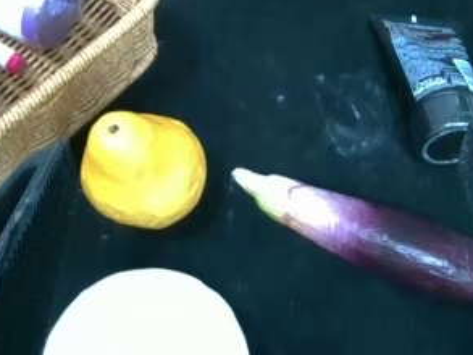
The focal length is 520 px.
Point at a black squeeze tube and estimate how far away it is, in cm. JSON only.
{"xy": [435, 79], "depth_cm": 35.4}
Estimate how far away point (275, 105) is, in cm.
37.3
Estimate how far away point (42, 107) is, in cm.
28.9
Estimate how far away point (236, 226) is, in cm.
33.5
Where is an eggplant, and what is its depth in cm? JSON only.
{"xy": [431, 258], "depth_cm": 30.5}
